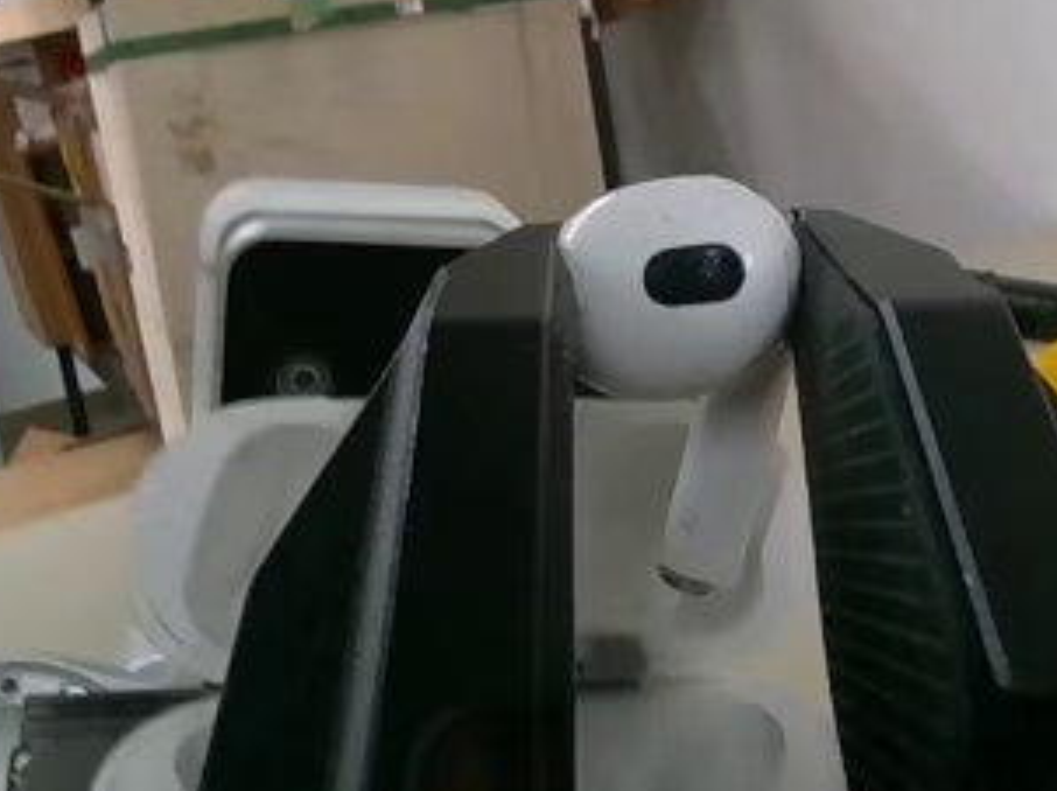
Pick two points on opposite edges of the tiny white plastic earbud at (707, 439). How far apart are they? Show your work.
True size ≈ 3.1 cm
Edges: (668, 181), (730, 586)
Apparent size = sqrt((730 - 668)^2 + (586 - 181)^2) = 410 px
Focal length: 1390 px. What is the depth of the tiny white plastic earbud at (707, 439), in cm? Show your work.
Depth = focal length * true size / apparent size = 1390 * 3.1 / 410 = 10.5 cm
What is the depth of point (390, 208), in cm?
20.5
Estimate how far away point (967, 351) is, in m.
0.074
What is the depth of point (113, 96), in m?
1.104
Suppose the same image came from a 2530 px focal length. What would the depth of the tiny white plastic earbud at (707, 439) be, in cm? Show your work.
Depth = focal length * true size / apparent size = 2530 * 3.1 / 410 = 19.1 cm
